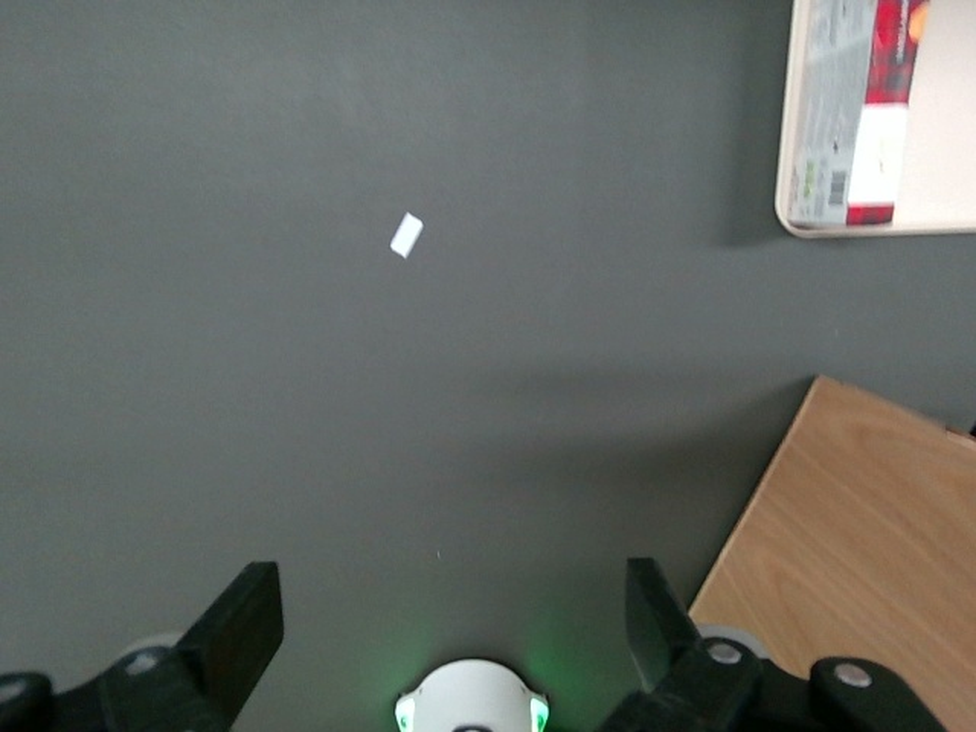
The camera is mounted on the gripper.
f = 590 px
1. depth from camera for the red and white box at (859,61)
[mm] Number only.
463
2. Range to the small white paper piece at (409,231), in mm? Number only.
568
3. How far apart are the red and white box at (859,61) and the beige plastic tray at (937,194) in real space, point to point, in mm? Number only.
193
